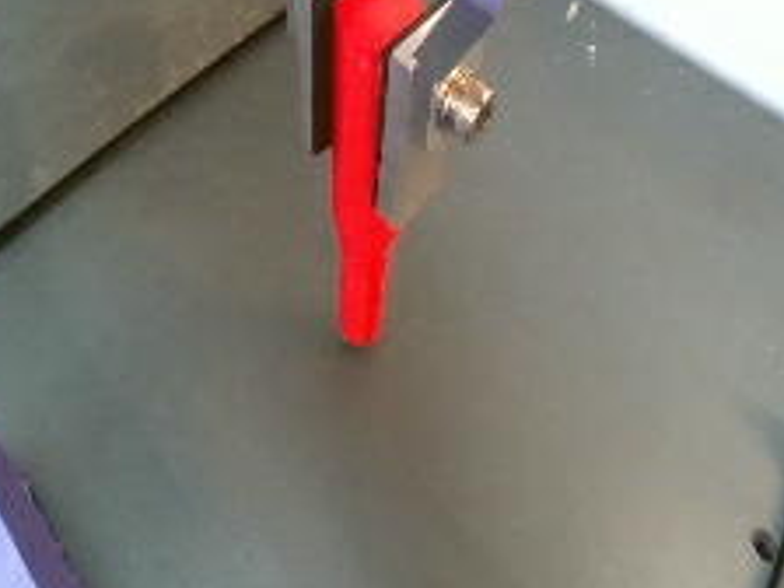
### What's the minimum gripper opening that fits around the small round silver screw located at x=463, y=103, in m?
About 0.014 m.

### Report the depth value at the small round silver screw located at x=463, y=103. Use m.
Roughly 0.118 m from the viewpoint.

